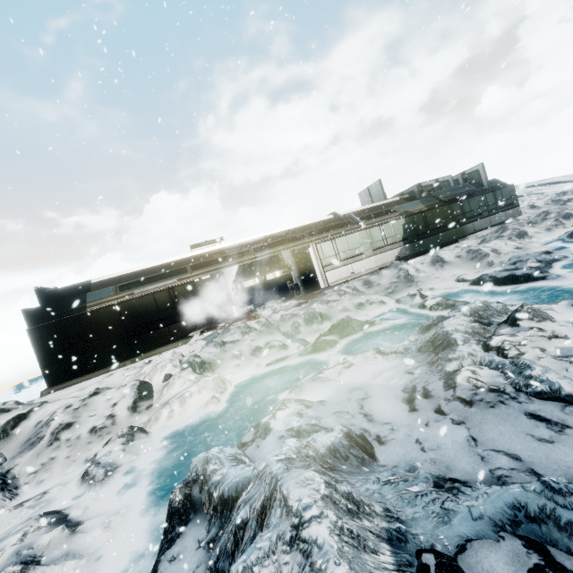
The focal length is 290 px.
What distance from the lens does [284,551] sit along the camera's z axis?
6.14 ft

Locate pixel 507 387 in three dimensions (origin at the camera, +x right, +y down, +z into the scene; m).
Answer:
(3.10, 1.41, 4.02)

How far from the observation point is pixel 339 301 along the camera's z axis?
12.9 meters

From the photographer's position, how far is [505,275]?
9844 mm

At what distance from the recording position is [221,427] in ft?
22.2

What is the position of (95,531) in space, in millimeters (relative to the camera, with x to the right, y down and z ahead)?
(-2789, 3572, 4180)

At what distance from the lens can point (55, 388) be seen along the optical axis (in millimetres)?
12008

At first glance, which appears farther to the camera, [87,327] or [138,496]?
[87,327]

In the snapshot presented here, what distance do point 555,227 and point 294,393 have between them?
18951mm

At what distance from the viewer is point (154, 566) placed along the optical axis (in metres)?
3.09

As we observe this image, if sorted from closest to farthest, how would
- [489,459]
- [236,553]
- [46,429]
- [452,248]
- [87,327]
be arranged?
1. [236,553]
2. [489,459]
3. [46,429]
4. [87,327]
5. [452,248]

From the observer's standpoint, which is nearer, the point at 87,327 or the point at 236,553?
the point at 236,553

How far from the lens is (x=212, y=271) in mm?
15289

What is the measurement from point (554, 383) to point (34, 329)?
1685 centimetres

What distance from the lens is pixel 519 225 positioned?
1753 cm

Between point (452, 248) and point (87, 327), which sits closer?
point (87, 327)

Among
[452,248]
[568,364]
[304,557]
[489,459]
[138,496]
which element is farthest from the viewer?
[452,248]

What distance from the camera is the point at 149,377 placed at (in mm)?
9352

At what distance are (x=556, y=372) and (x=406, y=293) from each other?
8.93 m

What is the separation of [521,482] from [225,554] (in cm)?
283

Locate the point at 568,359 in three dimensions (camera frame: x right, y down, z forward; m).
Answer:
(4.18, 1.08, 4.26)

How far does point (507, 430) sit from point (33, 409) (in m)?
12.1

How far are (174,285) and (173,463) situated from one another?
9843 mm
